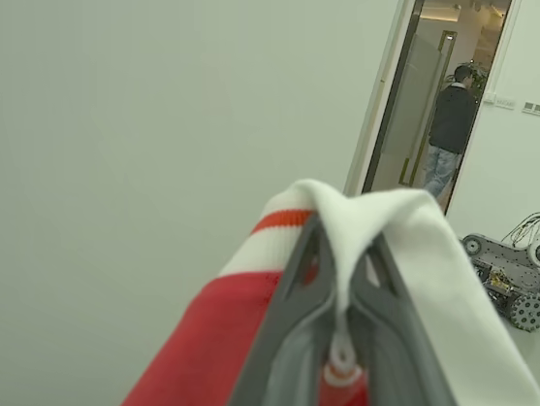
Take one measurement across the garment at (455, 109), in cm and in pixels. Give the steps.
Actual span ≈ 55.6 cm
Edges: (443, 147), (463, 86)
Apparent span = √((463 - 443)² + (147 - 86)²) = 64 px
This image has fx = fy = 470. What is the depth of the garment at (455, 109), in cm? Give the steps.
Distance = focal length · actual span / apparent span = 470 · 55.6 / 64 = 408.3 cm
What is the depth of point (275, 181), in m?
1.019
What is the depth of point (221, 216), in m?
0.925
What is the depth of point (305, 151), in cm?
107.7
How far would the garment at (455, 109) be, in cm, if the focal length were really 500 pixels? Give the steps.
Distance = focal length · actual span / apparent span = 500 · 55.6 / 64 = 434.4 cm
